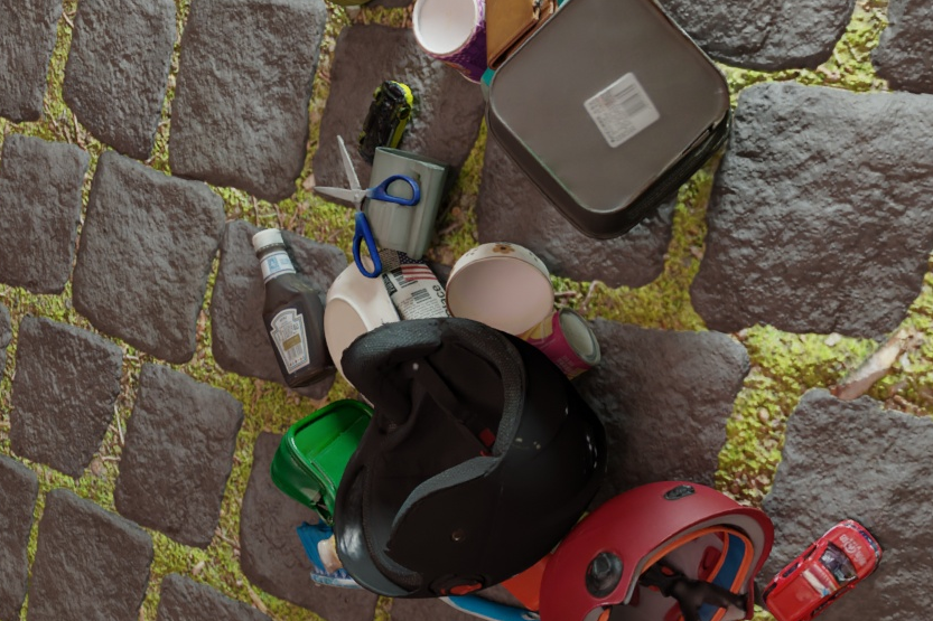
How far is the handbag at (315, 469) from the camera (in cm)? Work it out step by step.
Edges: (363, 402), (320, 517)
Actual span ≈ 14.0 cm
Span in the image = √((363 − 320)² + (517 − 402)²) = 123 px
Focal length ≈ 1030 px
Distance = focal length × actual span ÷ span in the image = 1030 × 14.0 ÷ 123 = 117.2 cm
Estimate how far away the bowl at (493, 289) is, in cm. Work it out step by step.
Edges: (445, 290), (553, 290)
Actual span ≈ 11.4 cm
Span in the image = 553 − 445 = 108 px
Distance = focal length × actual span ÷ span in the image = 1030 × 11.4 ÷ 108 = 108.7 cm
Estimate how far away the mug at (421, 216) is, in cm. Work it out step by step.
Edges: (415, 153), (386, 249)
Actual span ≈ 11.0 cm
Span in the image = √((415 − 386)² + (249 − 153)²) = 100 px
Distance = focal length × actual span ÷ span in the image = 1030 × 11.0 ÷ 100 = 113.3 cm
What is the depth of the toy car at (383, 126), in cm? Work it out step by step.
Edges: (399, 82), (370, 162)
Actual span ≈ 9.9 cm
Span in the image = √((399 − 370)² + (162 − 82)²) = 85 px
Distance = focal length × actual span ÷ span in the image = 1030 × 9.9 ÷ 85 = 120.0 cm
